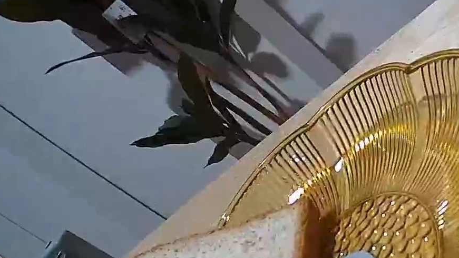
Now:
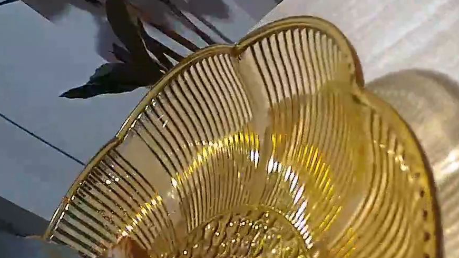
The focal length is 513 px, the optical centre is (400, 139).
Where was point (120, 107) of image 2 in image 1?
[185, 155]
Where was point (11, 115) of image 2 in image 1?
[83, 158]
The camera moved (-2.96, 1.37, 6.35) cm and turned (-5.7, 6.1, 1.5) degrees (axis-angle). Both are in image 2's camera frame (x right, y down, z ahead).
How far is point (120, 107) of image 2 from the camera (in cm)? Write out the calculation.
Same point in image 1: (185, 155)
Lens distortion: too large to triangulate
Estimated depth ≈ 201.6 cm
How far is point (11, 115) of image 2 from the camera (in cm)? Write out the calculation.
Same point in image 1: (83, 158)
Lens distortion: too large to triangulate
Estimated depth ≈ 202.4 cm
